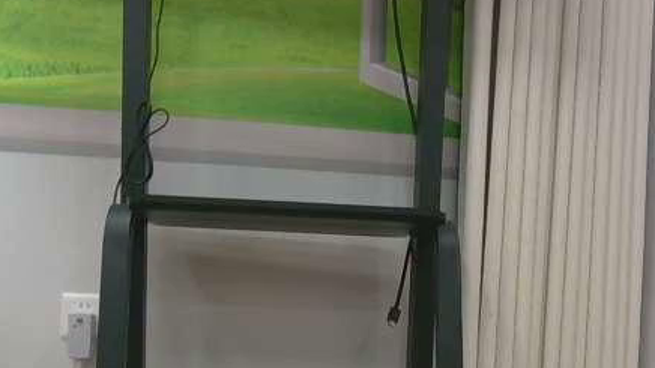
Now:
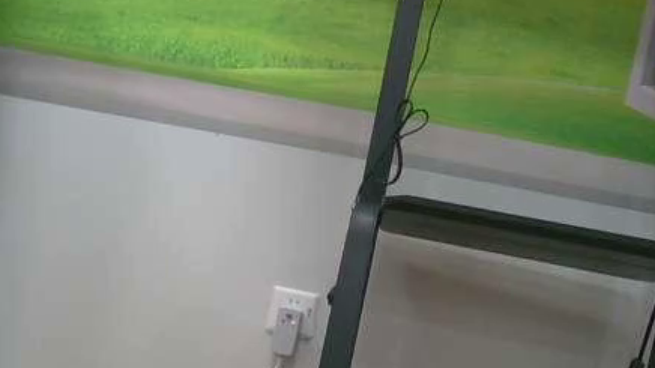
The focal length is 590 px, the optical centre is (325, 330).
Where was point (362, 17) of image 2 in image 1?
[100, 19]
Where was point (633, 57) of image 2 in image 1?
[360, 39]
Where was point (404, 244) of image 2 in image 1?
[180, 234]
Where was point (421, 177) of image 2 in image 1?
[186, 169]
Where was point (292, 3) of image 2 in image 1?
[24, 10]
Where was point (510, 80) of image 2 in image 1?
[253, 69]
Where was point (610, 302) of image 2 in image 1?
[377, 260]
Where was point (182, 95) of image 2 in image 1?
out of view
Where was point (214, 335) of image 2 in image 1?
[7, 352]
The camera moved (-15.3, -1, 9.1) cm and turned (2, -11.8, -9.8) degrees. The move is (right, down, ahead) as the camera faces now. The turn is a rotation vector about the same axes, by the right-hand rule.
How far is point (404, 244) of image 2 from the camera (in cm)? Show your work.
Match in image 1: (180, 234)
Lens distortion: small
With the camera's turn undone = (180, 234) rotated by (-2, 11.8, 9.8) degrees = (320, 245)
Parallax in x = 320 - 404 = -84 px
Pixels from centre = 320 - 325 = -5 px
Depth = (focal length × move right - pixels from centre × move ahead) / parallax = (590 × (-15.3) - (-5) × 9.1) / (-84) = (-9027 - (-45.5)) / (-84) = -8981.5 / (-84) = 106.9 cm
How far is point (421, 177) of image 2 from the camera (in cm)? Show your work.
Match in image 1: (186, 169)
Lens distortion: small
With the camera's turn undone = (186, 169) rotated by (-2, 11.8, 9.8) degrees = (337, 184)
Parallax in x = 337 - 421 = -84 px
Pixels from centre = 337 - 325 = 12 px
Depth = (focal length × move right - pixels from centre × move ahead) / parallax = (590 × (-15.3) - 12 × 9.1) / (-84) = (-9027 - 109.2) / (-84) = -9136.2 / (-84) = 108.8 cm
